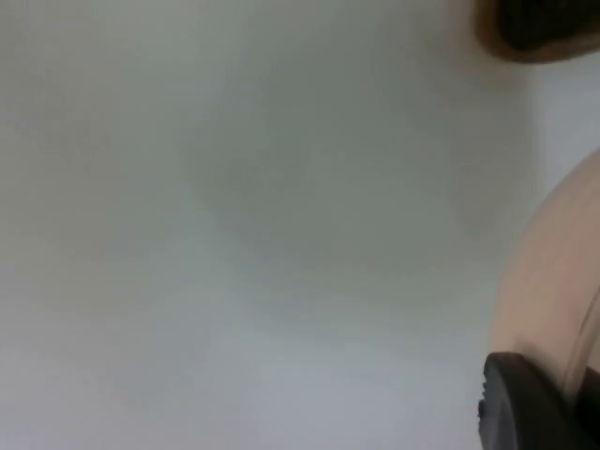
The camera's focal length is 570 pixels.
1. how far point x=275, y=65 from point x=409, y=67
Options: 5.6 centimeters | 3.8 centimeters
5.6 centimeters
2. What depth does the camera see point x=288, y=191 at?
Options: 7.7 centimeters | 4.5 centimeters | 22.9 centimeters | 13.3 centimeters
22.9 centimeters
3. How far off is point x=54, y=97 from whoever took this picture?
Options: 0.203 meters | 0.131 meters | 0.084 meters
0.203 meters
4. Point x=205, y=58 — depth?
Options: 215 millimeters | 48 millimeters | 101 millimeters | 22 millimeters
215 millimeters
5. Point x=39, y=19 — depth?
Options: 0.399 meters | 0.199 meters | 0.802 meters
0.199 meters
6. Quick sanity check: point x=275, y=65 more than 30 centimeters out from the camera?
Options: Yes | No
No
